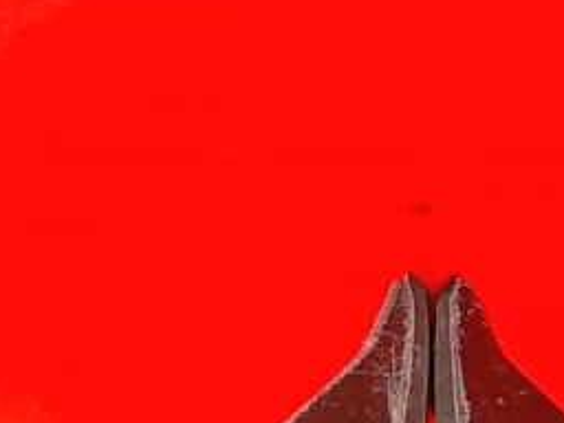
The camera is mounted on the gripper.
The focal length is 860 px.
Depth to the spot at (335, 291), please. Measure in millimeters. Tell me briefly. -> Around 191 mm.
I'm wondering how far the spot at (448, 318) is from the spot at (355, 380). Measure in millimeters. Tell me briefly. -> 28 mm or so.
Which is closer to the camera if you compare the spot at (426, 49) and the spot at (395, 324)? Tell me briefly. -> Looks like the spot at (395, 324).
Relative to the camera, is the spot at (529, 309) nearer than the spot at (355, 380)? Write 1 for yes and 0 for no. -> 0
